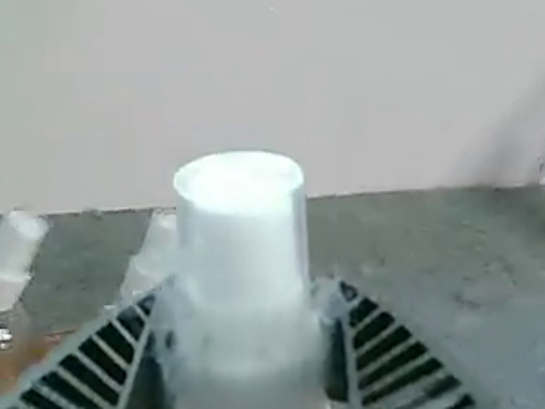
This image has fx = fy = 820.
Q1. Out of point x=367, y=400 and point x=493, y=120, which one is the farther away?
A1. Point x=493, y=120

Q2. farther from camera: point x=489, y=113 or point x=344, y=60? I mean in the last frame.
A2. Point x=489, y=113

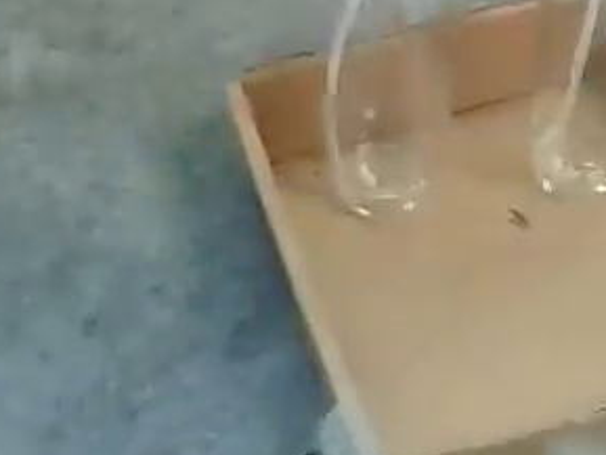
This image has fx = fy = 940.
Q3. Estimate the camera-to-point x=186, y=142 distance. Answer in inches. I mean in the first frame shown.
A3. About 22.2 inches

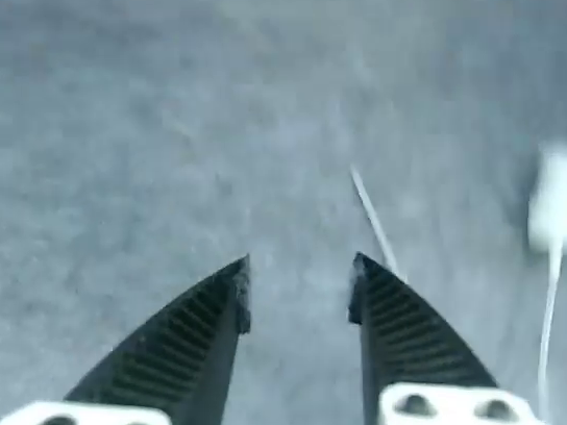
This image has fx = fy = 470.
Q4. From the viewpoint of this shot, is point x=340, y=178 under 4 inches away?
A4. No

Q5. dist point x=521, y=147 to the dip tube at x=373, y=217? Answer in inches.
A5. About 2.8 inches

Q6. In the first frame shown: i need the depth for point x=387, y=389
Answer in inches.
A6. About 4.2 inches

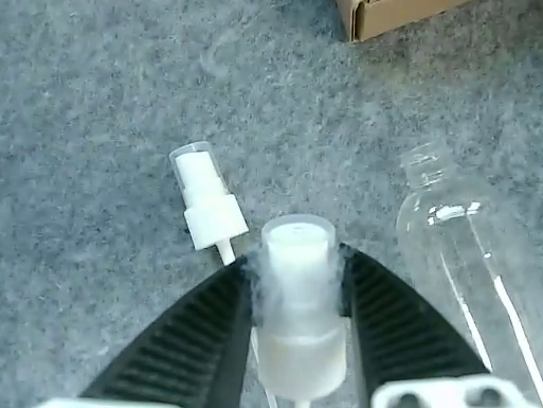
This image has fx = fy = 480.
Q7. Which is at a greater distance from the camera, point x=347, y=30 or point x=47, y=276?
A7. Point x=47, y=276

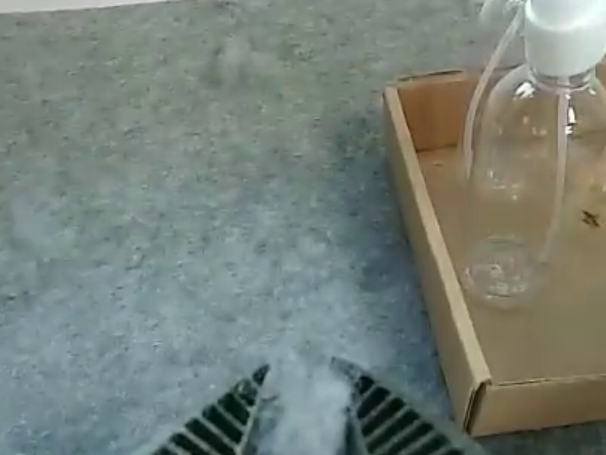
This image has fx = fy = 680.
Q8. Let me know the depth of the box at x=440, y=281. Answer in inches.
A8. About 9.4 inches

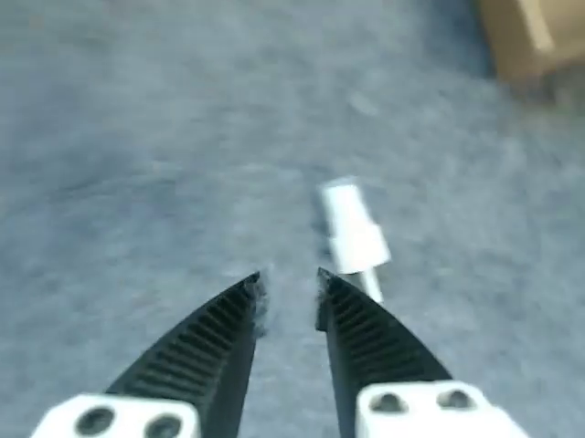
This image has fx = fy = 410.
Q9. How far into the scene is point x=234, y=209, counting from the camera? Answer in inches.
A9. About 8.0 inches

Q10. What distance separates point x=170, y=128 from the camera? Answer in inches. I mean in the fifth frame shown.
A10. About 14.0 inches

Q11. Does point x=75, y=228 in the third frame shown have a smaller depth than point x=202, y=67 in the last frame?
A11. No

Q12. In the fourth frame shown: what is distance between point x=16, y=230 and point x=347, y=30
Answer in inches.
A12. About 6.6 inches

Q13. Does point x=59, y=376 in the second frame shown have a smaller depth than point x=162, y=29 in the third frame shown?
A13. No

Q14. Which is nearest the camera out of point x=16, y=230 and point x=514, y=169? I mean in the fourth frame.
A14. Point x=514, y=169

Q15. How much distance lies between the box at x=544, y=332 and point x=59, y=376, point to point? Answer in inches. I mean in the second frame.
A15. About 6.0 inches

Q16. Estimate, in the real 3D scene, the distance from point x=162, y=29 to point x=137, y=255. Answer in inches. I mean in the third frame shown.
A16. About 4.5 inches

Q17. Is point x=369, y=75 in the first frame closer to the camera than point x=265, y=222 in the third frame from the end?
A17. No

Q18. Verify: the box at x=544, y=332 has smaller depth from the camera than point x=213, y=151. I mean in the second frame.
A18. Yes

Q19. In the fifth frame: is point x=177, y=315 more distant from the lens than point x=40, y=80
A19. No

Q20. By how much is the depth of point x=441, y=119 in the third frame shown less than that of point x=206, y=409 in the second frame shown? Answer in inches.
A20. 3.0 inches

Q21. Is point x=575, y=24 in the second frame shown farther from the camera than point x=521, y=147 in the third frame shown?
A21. Yes

